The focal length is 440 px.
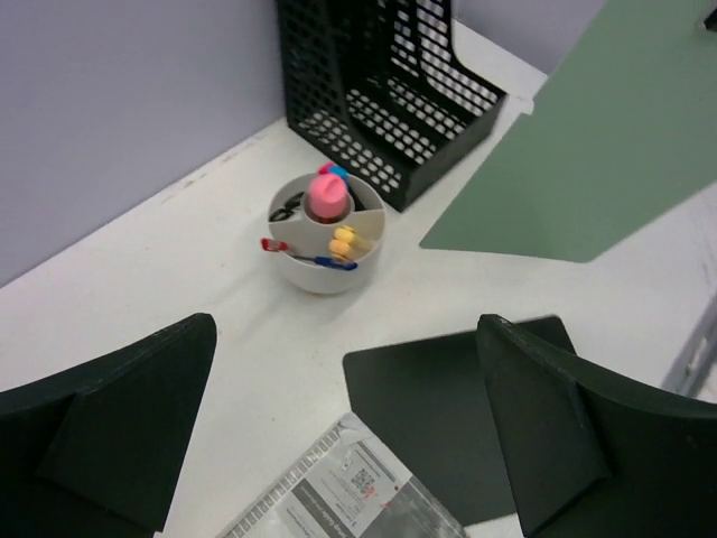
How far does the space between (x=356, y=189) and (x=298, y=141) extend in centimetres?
20.7

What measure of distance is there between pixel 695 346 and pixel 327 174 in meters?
0.552

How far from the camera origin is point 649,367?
0.578 m

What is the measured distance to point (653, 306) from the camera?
62.3 cm

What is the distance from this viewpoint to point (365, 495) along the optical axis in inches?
18.53

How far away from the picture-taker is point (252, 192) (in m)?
0.669

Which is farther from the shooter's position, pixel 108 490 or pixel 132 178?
pixel 132 178

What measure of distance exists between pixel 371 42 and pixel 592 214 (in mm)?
527

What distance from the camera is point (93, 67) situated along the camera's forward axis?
0.471 meters

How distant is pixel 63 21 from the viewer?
16.71 inches

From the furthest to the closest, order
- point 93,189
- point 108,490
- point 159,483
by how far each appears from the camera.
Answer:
point 93,189
point 159,483
point 108,490

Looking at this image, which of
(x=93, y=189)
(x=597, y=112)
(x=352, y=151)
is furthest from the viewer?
(x=352, y=151)

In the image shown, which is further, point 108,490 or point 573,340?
point 573,340

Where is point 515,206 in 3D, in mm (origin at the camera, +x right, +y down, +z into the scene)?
(142, -62, 401)

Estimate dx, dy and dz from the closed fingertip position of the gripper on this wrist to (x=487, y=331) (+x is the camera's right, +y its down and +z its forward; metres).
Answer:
(0.046, 0.002, -0.010)

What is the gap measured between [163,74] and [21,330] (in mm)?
363

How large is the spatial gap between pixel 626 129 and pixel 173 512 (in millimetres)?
548

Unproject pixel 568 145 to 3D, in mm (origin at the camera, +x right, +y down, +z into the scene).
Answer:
(155, -97, 326)

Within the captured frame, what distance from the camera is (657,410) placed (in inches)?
2.57

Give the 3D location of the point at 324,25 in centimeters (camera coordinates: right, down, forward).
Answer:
(-4.5, -30.1, 52.5)

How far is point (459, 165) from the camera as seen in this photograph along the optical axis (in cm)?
72.9

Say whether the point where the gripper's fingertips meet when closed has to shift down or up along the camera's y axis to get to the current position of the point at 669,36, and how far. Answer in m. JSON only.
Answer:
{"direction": "up", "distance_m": 0.151}

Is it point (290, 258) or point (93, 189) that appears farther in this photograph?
point (93, 189)

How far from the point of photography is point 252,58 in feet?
2.044

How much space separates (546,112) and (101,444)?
1.022 feet

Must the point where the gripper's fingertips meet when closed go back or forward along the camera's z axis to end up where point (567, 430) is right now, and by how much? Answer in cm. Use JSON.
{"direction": "back", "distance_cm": 6.4}

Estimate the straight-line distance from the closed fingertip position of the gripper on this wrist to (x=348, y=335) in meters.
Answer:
0.424
